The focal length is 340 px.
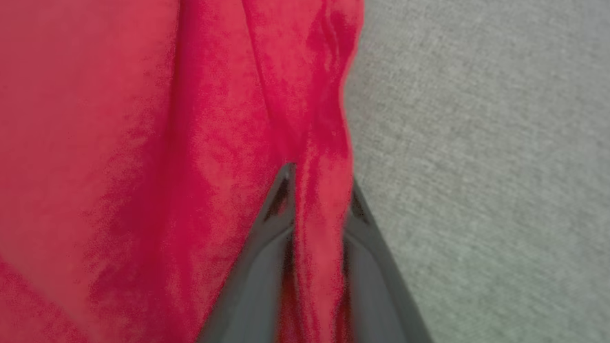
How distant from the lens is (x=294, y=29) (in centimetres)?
11.2

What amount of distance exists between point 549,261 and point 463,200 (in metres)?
0.029

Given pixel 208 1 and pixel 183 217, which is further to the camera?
pixel 208 1

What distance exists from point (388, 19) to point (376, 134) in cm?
4.9

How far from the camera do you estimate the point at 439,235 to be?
3.64 inches

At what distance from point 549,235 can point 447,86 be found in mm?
55

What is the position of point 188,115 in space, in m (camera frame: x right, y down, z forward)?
(-0.034, -0.017, 0.100)

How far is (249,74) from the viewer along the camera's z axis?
105mm

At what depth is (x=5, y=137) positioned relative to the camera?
0.091 meters

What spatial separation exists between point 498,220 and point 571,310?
29 mm

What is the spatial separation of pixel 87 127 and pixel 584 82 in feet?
0.554

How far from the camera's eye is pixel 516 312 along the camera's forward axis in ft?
0.285

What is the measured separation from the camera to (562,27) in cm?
13.2

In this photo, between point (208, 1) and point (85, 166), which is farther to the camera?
point (208, 1)

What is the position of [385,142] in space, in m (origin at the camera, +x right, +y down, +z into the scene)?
(0.024, -0.009, 0.101)

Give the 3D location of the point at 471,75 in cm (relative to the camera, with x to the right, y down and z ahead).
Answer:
(5.9, -3.4, 11.5)

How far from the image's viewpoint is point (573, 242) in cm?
9.5

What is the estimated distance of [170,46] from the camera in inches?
4.06

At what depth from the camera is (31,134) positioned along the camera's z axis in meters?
0.092

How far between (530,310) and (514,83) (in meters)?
0.076
